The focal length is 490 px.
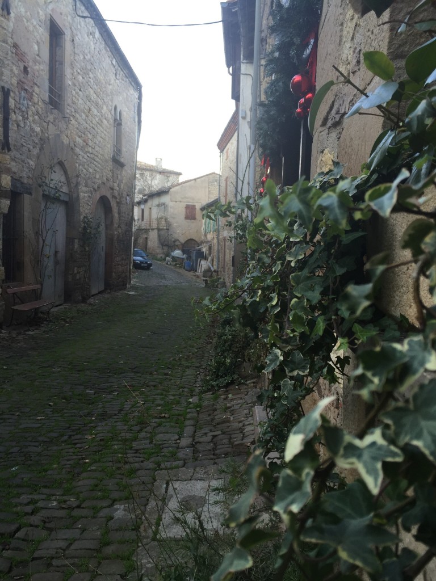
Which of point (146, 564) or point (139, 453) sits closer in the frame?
point (146, 564)

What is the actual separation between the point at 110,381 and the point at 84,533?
2.93m

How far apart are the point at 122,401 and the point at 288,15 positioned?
3.71m

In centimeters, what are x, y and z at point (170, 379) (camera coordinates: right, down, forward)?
(-55, 103, 558)

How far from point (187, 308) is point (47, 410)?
765 centimetres

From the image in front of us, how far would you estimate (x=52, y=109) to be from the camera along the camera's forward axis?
950 centimetres

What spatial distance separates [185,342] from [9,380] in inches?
124

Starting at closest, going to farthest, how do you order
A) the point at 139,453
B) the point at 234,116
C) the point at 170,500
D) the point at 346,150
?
the point at 346,150 < the point at 170,500 < the point at 139,453 < the point at 234,116

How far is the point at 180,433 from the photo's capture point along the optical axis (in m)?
3.94

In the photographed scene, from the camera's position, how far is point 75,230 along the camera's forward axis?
438 inches

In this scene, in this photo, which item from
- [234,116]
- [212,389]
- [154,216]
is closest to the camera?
[212,389]

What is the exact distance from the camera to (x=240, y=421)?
4062mm

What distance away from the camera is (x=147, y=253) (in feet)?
129

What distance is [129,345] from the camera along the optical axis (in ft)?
24.0

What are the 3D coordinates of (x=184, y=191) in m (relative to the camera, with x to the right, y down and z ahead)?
(-2.60, -7.63, 37.41)

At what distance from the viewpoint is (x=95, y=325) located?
906cm

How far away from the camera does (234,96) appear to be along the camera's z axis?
590 inches

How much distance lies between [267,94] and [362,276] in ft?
12.5

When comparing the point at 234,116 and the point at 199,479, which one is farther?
the point at 234,116

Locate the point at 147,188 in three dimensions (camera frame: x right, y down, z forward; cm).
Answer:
(-680, -994, 4709)

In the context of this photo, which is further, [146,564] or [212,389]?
[212,389]

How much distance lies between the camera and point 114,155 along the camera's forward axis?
14219mm

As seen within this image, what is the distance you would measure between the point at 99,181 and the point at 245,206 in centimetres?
1123
